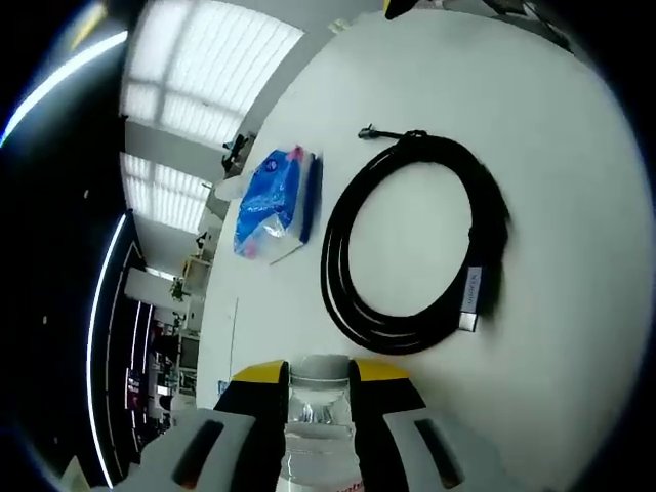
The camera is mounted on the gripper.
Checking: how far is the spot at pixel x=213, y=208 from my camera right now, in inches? Approximately 97.7in.
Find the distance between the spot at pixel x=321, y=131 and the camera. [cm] Approximately 30.2cm.
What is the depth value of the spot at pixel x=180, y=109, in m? Approximately 1.539m.
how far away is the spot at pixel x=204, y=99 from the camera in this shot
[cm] Approximately 152.0cm.
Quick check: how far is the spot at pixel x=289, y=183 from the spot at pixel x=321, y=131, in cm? Approximately 14.3cm.
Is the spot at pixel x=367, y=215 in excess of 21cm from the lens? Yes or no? No.
